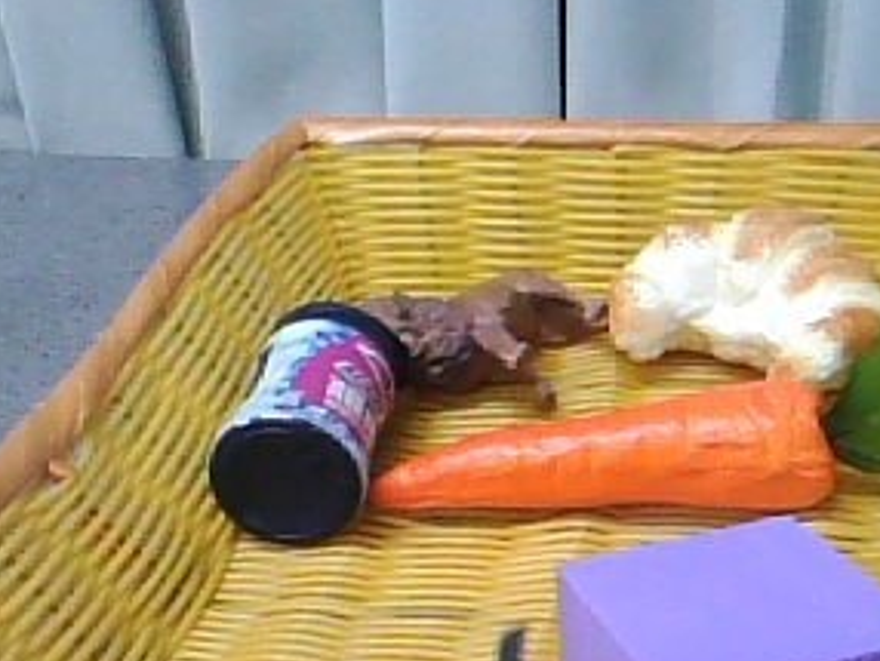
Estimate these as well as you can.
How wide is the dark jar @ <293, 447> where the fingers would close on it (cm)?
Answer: 4 cm
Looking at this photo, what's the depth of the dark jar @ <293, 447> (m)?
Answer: 0.44 m
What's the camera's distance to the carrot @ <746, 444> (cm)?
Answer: 46 cm
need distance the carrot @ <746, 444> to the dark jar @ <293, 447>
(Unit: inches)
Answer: 5 in
